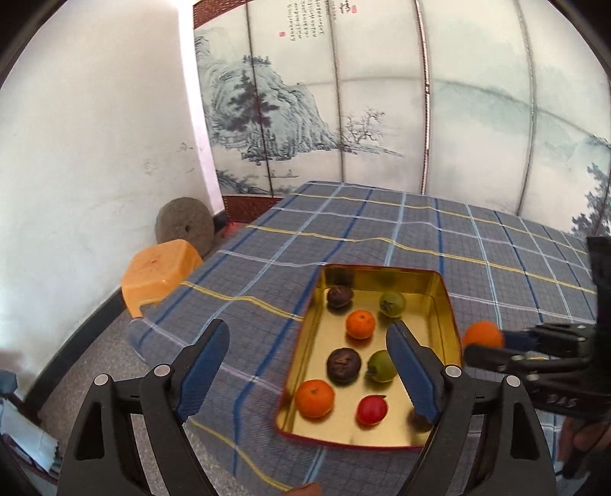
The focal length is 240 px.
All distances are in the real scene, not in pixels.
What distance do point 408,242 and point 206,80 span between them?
1657 mm

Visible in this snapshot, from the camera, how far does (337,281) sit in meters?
0.345

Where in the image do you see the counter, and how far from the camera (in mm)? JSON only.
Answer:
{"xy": [382, 229], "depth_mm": 498}

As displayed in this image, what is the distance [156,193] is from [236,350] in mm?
1483

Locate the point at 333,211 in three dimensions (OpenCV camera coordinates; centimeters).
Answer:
(7.0, -11.8, 58.9)

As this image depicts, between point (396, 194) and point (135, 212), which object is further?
point (135, 212)

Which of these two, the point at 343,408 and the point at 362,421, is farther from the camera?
the point at 343,408

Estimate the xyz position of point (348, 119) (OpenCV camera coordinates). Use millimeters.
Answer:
(215, -708, 1042)

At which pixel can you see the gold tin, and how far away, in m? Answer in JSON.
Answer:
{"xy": [447, 305], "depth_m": 0.253}

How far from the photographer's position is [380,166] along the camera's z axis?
3.429 ft

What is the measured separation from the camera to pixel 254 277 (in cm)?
40.2

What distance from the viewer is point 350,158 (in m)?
1.160

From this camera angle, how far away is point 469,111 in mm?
627

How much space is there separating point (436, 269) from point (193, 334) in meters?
0.411

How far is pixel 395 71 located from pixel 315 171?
74.6 cm

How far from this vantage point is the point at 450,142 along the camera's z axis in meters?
0.745

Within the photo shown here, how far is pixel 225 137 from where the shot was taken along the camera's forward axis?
141.1 cm

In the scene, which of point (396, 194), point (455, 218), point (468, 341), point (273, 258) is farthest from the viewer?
point (396, 194)

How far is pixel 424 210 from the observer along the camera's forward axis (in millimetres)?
559
